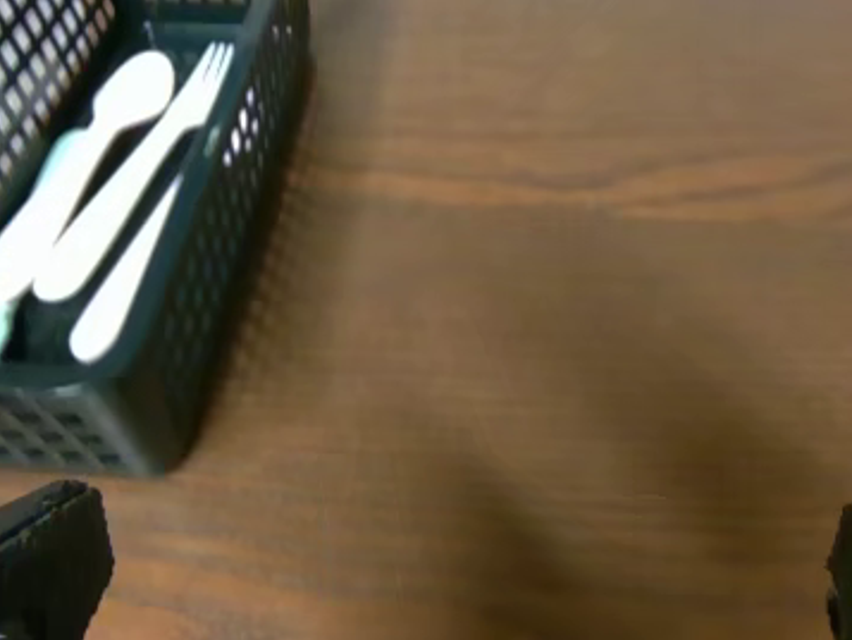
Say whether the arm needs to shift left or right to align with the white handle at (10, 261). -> That's left.
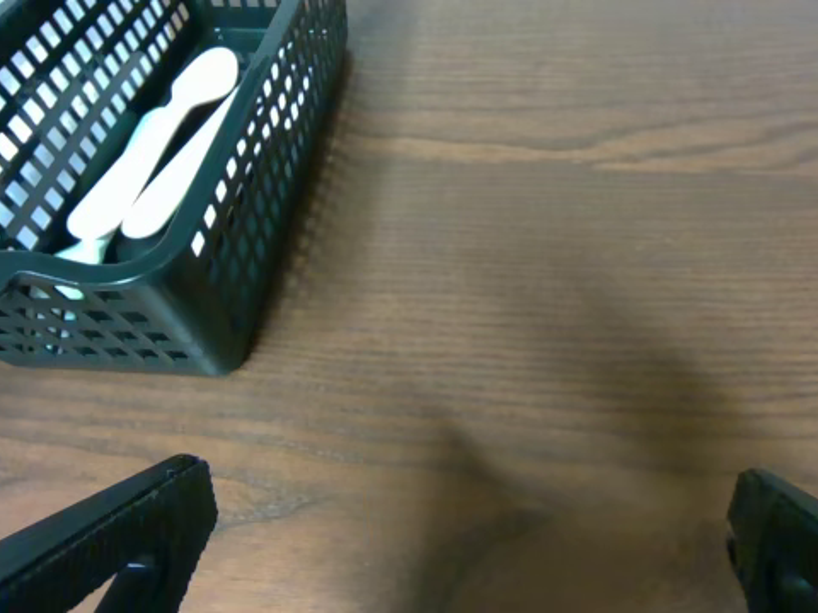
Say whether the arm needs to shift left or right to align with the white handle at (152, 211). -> That's left.
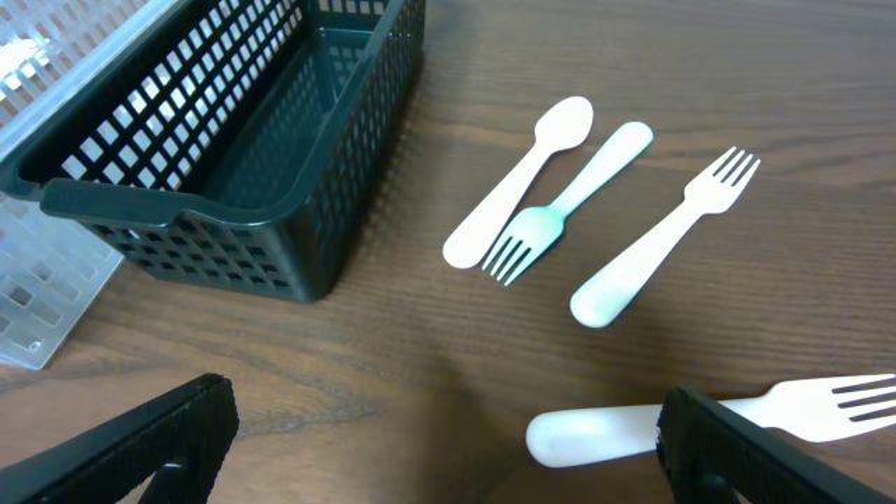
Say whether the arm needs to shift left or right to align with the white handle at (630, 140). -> That's right.
